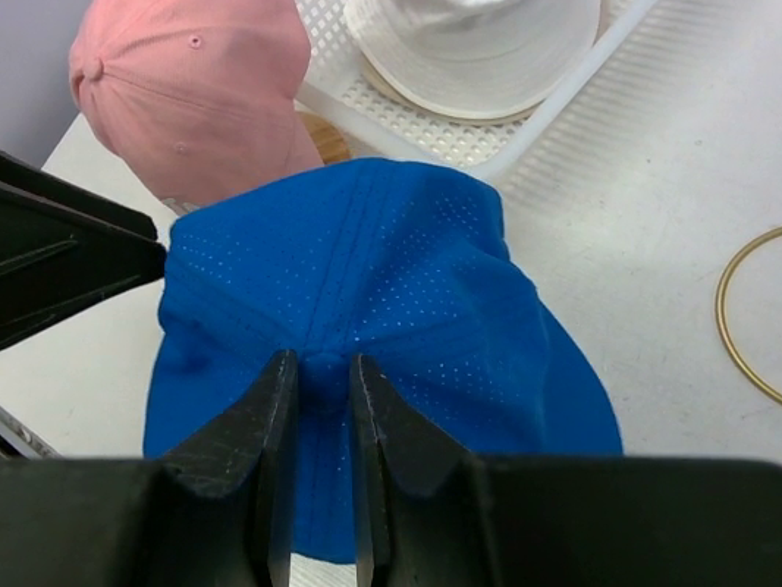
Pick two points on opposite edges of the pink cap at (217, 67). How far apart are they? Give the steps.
Actual size ≈ 15.7 cm
Endpoints: (82, 115), (306, 37)
Size in pixels = √((306 - 82)² + (115 - 37)²) = 237 px
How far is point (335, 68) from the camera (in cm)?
56.0
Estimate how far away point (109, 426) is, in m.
0.524
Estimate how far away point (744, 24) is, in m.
0.472
